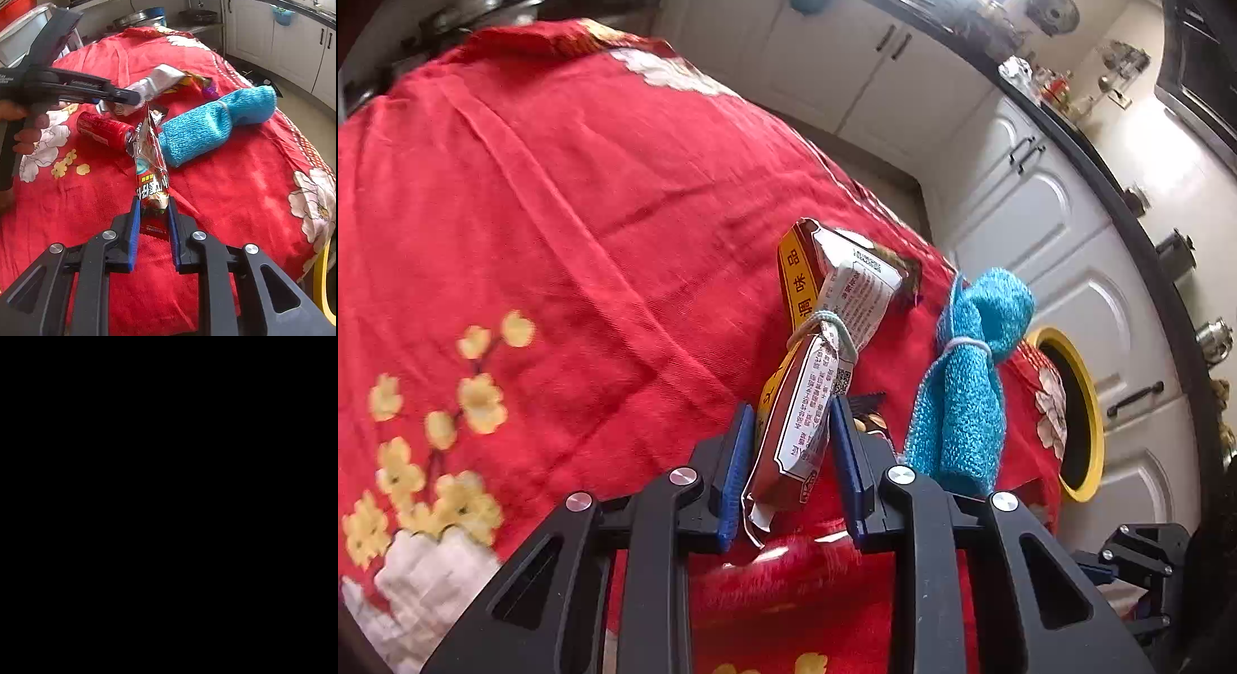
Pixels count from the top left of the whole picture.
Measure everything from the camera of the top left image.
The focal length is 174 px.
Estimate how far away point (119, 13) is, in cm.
88.6
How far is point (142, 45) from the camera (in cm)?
41.5
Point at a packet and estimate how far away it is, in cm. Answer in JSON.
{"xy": [155, 84], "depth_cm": 22.5}
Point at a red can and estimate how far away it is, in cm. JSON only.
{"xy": [104, 128], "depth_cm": 20.6}
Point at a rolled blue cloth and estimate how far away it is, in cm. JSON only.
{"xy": [214, 123], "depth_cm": 17.7}
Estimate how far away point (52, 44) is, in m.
0.120
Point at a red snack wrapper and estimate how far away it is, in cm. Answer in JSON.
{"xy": [151, 168], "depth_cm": 12.5}
